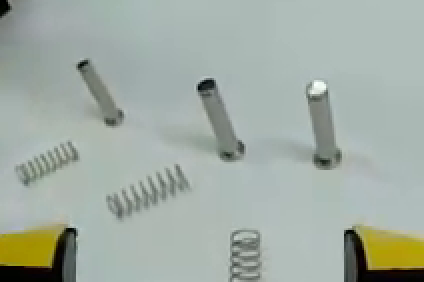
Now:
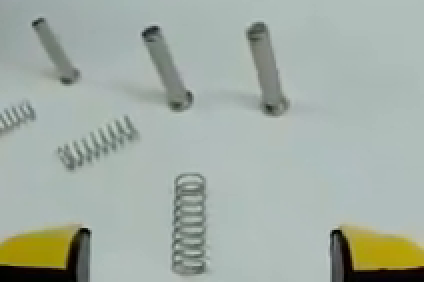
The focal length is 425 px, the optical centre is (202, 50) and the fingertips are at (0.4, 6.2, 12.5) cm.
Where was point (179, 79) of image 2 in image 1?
[231, 130]
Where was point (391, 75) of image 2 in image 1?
out of view
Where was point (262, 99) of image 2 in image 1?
[316, 152]
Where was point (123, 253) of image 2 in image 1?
out of view
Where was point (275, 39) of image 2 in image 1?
[332, 96]
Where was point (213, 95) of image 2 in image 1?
[264, 144]
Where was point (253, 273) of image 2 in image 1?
out of view
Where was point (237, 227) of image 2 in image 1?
out of view
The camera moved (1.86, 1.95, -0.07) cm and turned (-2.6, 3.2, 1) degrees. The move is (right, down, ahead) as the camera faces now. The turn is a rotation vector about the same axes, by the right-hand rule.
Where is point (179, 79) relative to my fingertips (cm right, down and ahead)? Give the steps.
Same point in image 1: (231, 130)
Lens distortion: small
With the camera's turn undone = (231, 130) rotated by (2.6, -3.2, -1) degrees = (208, 110)
Shift in y = 110 - 79 = 31 px
Pixels from centre = 110 - 50 = 60 px
Depth = (focal length · move down - pixels from centre · move ahead) / shift = (425 · 1.95 - 60 · (-0.07)) / 31 = (828.75 - (-4.2)) / 31 = 832.95 / 31 = 26.9 cm
Right of the camera = (x - centre x) · depth / focal length = (179 - 202) · 26.9 / 425 = -1.5 cm
Down from the camera = (y - centre y) · depth / focal length = (79 - 50) · 26.9 / 425 = 1.8 cm
Offset = (right, down, depth) - fingertips = (-1.5, 1.8, 26.9) - (0.4, 6.2, 12.5) = (-1.9, -4.4, 14.4) cm
Between the fingers? no
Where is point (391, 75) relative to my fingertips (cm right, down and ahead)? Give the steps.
Same point in image 1: out of view, so can't triangulate
Estimated depth ≈ 23.9 cm
Right of the camera ≈ 11.4 cm
Down from the camera ≈ 1.5 cm
Offset = (right, down, depth) - fingertips = (11.4, 1.5, 23.9) - (0.4, 6.2, 12.5) = (11.0, -4.7, 11.4) cm
Between the fingers? no
